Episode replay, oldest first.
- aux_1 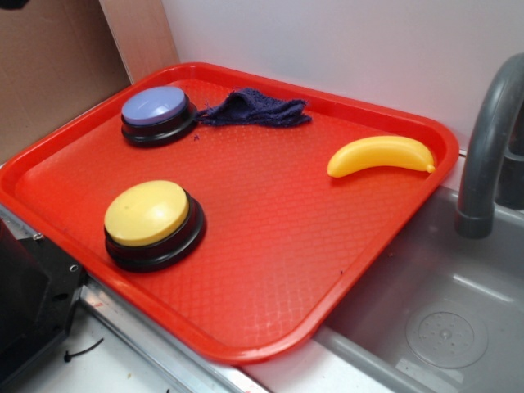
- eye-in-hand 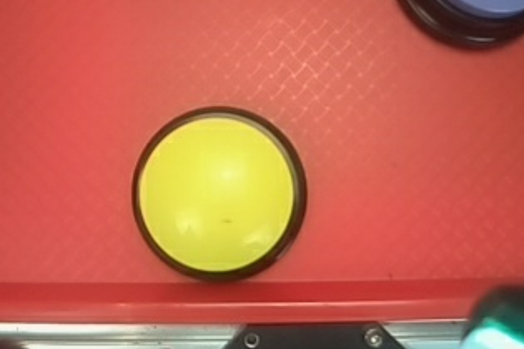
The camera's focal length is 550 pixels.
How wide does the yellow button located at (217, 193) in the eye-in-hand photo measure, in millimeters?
about 80 mm

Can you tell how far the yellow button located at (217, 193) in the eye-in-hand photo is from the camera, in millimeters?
about 250 mm

